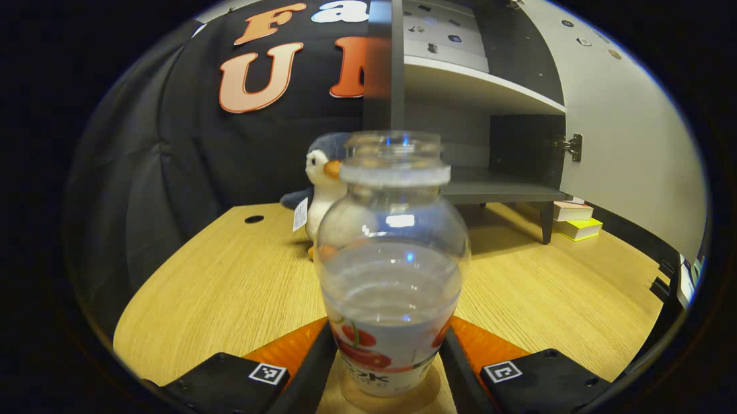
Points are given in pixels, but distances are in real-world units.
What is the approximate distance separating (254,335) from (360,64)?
789 mm

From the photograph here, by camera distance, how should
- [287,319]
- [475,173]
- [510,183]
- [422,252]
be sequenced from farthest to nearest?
[475,173] → [510,183] → [287,319] → [422,252]

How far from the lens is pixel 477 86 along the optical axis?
25.6 cm

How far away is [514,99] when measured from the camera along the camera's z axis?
27.2cm

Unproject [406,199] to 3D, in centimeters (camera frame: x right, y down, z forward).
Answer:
(1.4, -0.3, 7.8)

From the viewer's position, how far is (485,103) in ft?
1.200

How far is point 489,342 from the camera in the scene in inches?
3.22

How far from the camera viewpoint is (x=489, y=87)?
24.5 centimetres

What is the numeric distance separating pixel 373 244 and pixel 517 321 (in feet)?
0.815

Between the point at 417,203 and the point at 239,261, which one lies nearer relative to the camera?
the point at 417,203

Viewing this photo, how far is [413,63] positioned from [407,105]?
0.268 m

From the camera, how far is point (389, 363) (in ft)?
0.280

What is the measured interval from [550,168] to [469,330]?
16.32 inches

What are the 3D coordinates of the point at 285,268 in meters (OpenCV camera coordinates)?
(-0.139, 0.113, 0.324)

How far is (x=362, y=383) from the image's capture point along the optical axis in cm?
10.6

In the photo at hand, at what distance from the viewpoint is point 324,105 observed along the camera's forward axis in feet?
1.936

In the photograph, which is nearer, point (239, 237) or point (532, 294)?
point (532, 294)
